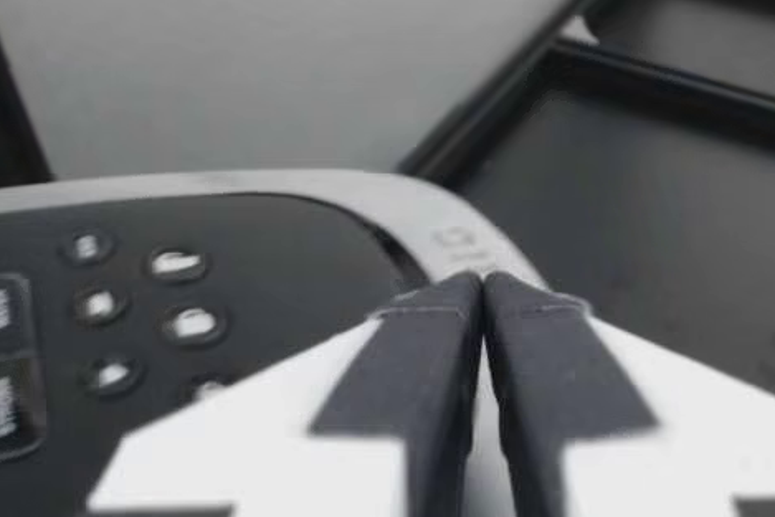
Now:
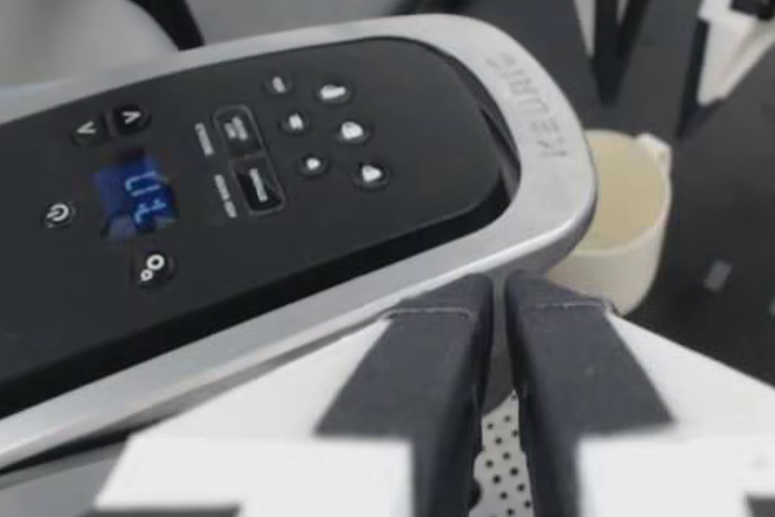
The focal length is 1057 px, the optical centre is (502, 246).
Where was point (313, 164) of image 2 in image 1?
[113, 374]
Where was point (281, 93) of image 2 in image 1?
[89, 260]
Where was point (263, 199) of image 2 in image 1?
[4, 431]
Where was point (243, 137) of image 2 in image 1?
[1, 326]
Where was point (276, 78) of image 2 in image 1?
[86, 237]
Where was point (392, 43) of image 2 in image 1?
[277, 199]
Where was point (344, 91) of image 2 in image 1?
[195, 262]
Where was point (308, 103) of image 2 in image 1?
[130, 277]
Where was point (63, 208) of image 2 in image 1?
out of view
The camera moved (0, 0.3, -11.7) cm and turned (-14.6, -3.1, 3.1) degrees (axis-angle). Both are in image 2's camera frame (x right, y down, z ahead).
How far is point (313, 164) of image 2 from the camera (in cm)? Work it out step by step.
Same point in image 1: (113, 374)
Lens distortion: small
Without the rotation = (113, 374) rotated by (14.6, 3.1, -3.1) degrees = (177, 122)
Disparity in x = 177 - 313 = -136 px
Pixels from centre = 177 - 502 = -325 px
Depth = (focal length · move right - pixels from centre · move ahead) / disparity = (1057 · 0 - (-325) · (-11.7)) / (-136) = (0 - 3802.5) / (-136) = -3802.5 / (-136) = 28.0 cm
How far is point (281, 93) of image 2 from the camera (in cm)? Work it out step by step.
Same point in image 1: (89, 260)
Lens distortion: small
Without the rotation = (89, 260) rotated by (14.6, 3.1, -3.1) degrees = (138, 9)
Disparity in x = 138 - 281 = -143 px
Pixels from centre = 138 - 502 = -364 px
Depth = (focal length · move right - pixels from centre · move ahead) / disparity = (1057 · 0 - (-364) · (-11.7)) / (-143) = (0 - 4258.8) / (-143) = -4258.8 / (-143) = 29.8 cm
